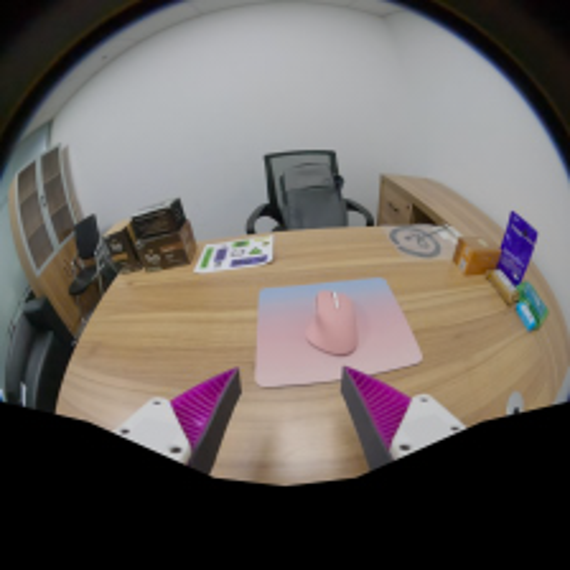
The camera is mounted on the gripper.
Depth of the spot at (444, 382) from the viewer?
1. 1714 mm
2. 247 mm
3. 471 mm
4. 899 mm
2
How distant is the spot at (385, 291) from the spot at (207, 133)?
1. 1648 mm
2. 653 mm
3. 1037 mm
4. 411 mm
1
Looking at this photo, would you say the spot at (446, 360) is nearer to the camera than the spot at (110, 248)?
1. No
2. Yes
2
